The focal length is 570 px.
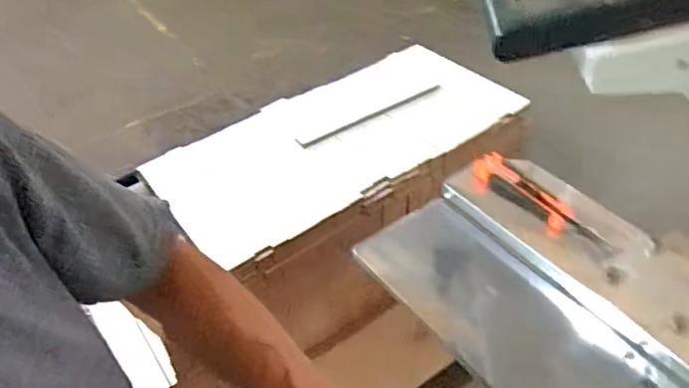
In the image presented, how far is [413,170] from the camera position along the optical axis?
1338 mm

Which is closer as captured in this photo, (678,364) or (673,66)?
(673,66)

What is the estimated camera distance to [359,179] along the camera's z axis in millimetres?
1426

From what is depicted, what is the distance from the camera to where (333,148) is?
1451 mm

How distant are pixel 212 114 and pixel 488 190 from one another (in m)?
1.946

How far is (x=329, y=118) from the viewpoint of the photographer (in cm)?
148.8

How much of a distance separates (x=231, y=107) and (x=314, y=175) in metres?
1.028

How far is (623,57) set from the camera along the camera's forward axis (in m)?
0.378

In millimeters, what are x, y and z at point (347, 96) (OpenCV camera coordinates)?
(9, -261, 1513)

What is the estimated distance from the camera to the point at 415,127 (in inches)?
56.71

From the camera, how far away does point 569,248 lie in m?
0.588

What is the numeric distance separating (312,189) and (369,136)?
8.57 inches

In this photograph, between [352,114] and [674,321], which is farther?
[352,114]

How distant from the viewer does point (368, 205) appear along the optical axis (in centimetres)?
125.1

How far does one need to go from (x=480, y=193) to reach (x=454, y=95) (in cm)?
89.8

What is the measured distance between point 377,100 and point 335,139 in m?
0.177

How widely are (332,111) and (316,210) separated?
10.39 inches

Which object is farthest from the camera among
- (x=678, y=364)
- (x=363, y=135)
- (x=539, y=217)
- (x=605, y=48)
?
(x=363, y=135)

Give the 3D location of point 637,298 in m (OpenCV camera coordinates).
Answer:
(0.279, 0.100, 0.541)

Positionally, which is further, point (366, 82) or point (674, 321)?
point (366, 82)

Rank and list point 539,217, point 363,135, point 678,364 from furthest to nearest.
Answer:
point 363,135 > point 539,217 > point 678,364

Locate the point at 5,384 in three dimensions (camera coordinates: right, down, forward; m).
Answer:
(-0.142, 0.080, 0.238)

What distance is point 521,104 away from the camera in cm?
144.1
